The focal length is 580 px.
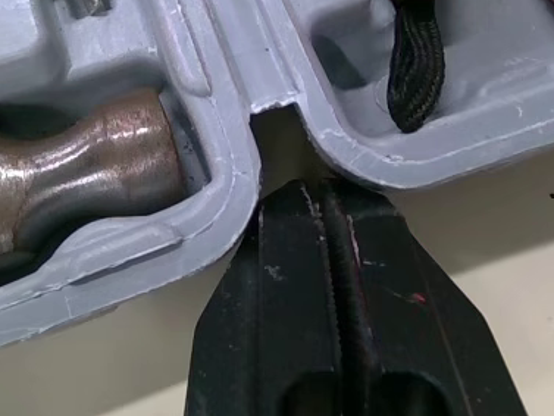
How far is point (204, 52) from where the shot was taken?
0.291 feet

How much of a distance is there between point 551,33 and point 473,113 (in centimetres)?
2.8

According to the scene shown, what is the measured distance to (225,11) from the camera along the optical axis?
91 mm

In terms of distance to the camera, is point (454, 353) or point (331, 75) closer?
point (454, 353)

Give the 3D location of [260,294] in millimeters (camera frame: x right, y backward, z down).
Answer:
(-2, -68, 10)

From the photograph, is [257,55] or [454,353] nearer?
[454,353]

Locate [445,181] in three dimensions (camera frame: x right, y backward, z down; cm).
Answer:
(2.4, -8.3, -0.4)

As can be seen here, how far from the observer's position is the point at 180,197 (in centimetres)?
8.6

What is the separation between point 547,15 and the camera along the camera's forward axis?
100mm

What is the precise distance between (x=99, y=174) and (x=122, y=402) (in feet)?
0.12

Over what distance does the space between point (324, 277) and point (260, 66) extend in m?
0.04

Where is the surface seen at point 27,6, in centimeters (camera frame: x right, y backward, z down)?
(-4.2, -9.2, -3.3)

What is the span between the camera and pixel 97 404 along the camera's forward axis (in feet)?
0.31

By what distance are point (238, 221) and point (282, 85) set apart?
0.073 feet

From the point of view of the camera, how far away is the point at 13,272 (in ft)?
0.29

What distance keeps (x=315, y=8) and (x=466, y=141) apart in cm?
3.2

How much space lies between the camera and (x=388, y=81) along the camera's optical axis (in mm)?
94

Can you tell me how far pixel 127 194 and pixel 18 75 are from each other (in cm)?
2.8

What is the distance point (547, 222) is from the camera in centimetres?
10.0

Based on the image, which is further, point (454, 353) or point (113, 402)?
point (113, 402)

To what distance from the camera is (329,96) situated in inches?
3.43
